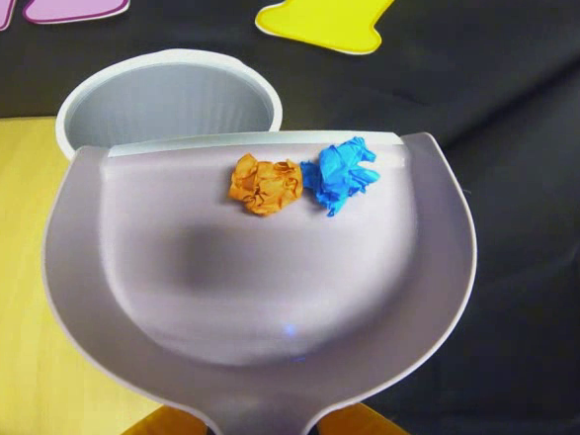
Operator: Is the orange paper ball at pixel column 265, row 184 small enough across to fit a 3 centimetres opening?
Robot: no
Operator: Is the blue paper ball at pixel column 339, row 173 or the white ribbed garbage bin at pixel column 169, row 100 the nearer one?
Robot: the blue paper ball
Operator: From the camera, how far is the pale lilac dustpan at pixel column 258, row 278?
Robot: 16.5 centimetres
